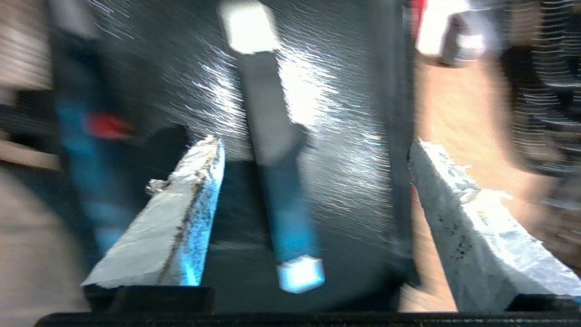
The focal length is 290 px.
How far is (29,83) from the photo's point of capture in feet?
0.85

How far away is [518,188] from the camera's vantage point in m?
0.51

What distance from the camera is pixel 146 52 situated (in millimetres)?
274

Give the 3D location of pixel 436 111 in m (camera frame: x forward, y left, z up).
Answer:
(0.422, -0.213, 0.079)

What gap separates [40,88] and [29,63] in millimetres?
22

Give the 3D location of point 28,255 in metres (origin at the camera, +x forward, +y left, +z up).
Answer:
(0.290, 0.257, -0.087)

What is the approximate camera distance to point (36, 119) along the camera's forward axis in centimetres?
26.5

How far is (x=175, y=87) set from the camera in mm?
287

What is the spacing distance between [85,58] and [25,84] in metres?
0.05

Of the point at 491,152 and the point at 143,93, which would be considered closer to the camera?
the point at 143,93

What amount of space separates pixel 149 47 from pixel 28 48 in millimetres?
98

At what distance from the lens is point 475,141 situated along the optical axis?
45.8cm

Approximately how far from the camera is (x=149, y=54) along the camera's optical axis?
0.901 ft

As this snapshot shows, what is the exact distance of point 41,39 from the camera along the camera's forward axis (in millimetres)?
254

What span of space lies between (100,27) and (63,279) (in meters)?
0.25

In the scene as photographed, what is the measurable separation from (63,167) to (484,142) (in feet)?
1.84

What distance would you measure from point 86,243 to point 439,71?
1.580ft

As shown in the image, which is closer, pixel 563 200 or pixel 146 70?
pixel 146 70

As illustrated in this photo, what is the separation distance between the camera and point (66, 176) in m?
0.28

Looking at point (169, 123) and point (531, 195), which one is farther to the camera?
point (531, 195)

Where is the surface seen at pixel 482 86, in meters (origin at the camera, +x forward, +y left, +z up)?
(0.431, -0.287, 0.118)
